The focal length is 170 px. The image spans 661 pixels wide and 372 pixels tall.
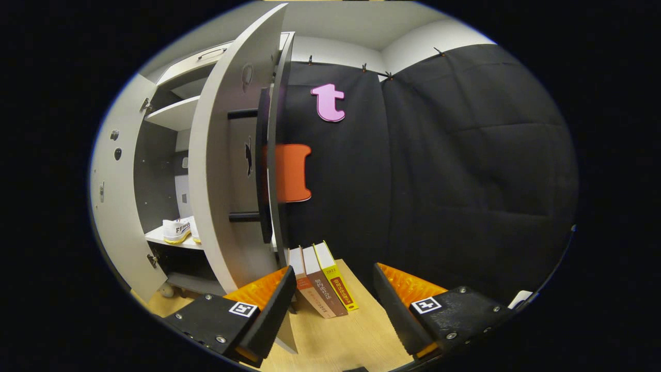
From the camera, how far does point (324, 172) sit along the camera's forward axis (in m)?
0.886

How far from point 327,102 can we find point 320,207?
0.727 m

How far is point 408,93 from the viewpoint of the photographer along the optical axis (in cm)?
87.4

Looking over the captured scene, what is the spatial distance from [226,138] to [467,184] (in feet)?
2.869

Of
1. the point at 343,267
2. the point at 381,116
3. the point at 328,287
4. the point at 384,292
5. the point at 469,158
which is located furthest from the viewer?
the point at 381,116

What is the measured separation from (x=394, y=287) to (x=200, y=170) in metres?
0.166

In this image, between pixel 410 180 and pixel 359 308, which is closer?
pixel 359 308

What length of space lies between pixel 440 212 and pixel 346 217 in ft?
1.731

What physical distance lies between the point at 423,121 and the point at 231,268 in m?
1.097

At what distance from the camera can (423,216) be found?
796 millimetres

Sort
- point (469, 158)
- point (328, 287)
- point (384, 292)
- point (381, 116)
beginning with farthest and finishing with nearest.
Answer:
point (381, 116)
point (469, 158)
point (328, 287)
point (384, 292)

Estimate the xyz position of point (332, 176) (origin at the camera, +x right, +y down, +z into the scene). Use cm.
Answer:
(0.3, -8.5, 89.5)

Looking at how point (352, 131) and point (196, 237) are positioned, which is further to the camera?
point (352, 131)

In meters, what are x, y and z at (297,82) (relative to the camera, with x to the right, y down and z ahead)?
(-0.224, -0.789, 0.830)

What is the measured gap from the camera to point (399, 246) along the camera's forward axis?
0.905 meters

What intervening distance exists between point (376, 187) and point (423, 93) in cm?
79.9

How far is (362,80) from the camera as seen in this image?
0.980 meters

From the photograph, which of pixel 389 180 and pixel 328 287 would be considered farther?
pixel 389 180

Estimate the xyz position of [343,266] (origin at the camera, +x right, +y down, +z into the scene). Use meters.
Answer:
(0.060, 0.456, 0.780)

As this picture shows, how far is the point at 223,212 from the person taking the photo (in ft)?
0.356

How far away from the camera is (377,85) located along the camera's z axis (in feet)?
3.293

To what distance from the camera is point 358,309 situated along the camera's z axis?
446mm

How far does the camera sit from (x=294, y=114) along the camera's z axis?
0.826 meters
